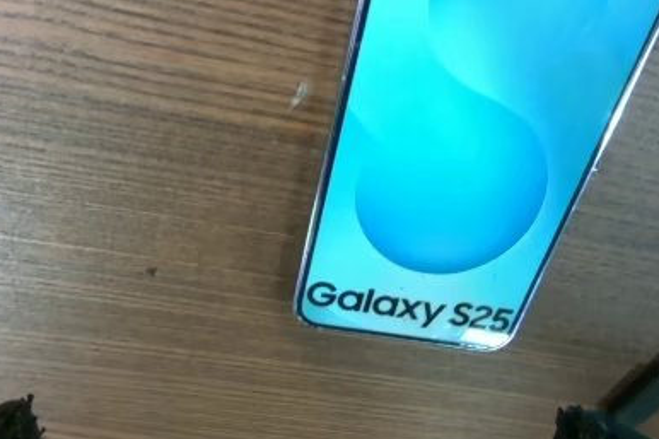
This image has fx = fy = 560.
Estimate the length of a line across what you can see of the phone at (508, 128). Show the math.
Real size: about 7.1 cm
Edge pixels: (340, 92), (604, 149)
Size in pixels = sqrt((604 - 340)^2 + (149 - 92)^2) = 270 px
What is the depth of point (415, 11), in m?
0.126
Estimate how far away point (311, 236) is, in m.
0.155
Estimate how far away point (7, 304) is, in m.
0.170
